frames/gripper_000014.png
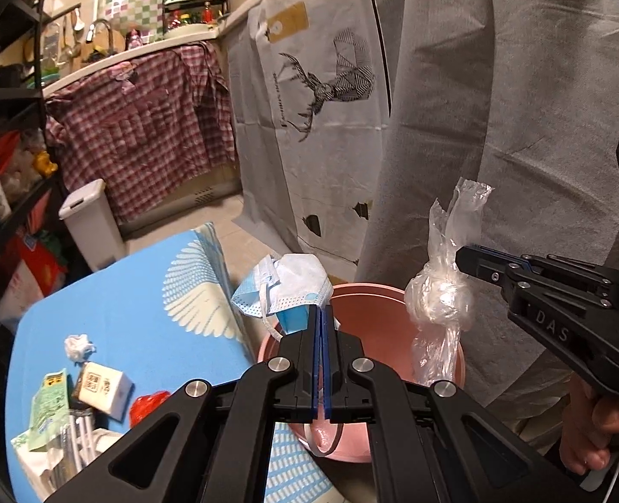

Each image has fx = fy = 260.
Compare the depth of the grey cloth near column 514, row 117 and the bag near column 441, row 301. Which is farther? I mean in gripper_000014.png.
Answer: the grey cloth
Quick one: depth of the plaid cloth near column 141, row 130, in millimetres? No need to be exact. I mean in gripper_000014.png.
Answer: ~827mm
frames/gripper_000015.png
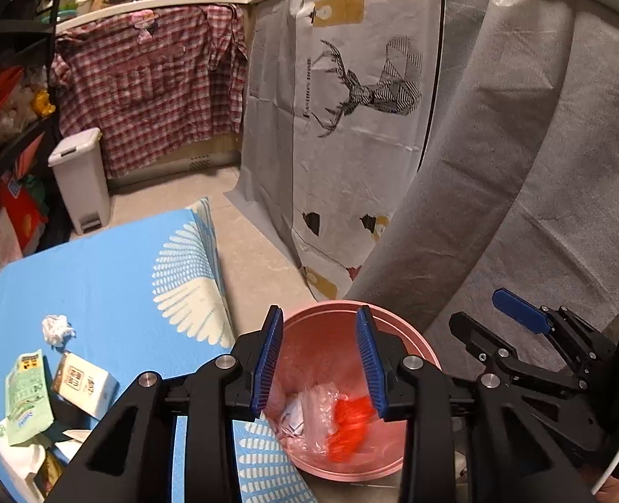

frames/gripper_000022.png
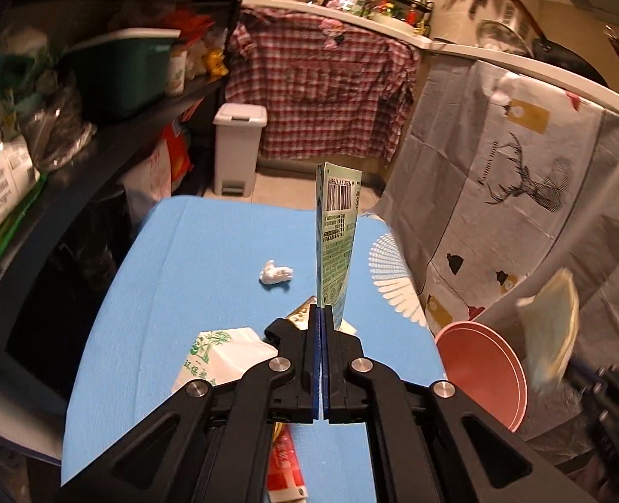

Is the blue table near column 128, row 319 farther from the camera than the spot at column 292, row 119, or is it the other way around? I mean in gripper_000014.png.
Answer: the spot at column 292, row 119
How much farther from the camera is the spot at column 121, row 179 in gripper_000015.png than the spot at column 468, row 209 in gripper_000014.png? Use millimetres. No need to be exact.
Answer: 782mm
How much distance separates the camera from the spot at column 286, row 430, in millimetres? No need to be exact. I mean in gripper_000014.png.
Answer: ~192mm
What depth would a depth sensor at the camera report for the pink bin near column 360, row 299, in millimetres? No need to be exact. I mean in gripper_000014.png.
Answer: ~378mm
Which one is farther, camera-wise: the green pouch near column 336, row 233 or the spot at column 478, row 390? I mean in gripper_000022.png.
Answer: the spot at column 478, row 390
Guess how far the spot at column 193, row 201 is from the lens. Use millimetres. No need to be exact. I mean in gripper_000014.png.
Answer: ~1194mm
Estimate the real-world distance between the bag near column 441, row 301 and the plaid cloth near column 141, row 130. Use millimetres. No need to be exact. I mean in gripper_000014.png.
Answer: ~1146mm
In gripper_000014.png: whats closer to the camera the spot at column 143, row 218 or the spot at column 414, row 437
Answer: the spot at column 414, row 437
